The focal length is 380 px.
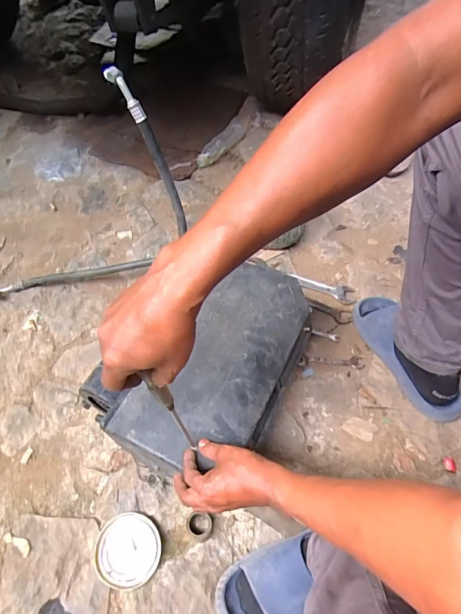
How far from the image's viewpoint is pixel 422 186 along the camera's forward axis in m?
0.555

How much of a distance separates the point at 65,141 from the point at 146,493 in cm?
117.8

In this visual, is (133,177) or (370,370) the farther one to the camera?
(133,177)

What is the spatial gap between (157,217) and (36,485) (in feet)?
2.338

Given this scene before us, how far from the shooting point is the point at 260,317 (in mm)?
663

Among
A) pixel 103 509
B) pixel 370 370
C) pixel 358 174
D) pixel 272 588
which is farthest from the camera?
pixel 370 370

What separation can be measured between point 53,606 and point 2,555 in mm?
120

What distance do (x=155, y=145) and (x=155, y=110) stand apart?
2.267ft

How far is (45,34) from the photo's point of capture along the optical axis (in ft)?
5.471

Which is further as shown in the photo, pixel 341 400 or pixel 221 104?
pixel 221 104

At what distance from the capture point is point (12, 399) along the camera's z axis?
75.6cm

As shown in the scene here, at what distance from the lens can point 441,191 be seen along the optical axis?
515 mm

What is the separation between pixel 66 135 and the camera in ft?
4.290

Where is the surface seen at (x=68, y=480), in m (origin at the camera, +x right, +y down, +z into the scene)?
(-0.294, 0.316, 0.666)

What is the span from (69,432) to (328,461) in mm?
498

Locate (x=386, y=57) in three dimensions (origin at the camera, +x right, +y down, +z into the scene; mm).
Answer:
(105, -168, 262)

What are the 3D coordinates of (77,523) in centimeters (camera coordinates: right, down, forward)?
(-26.0, 36.9, 62.2)

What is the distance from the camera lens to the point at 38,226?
3.393 ft

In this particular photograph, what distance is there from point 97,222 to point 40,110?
630 mm

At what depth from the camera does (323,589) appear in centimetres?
37.8

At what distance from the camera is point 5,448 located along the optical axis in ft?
2.308

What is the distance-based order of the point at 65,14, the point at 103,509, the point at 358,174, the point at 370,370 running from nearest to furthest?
the point at 358,174 < the point at 103,509 < the point at 370,370 < the point at 65,14

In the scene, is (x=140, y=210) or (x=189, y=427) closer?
(x=189, y=427)
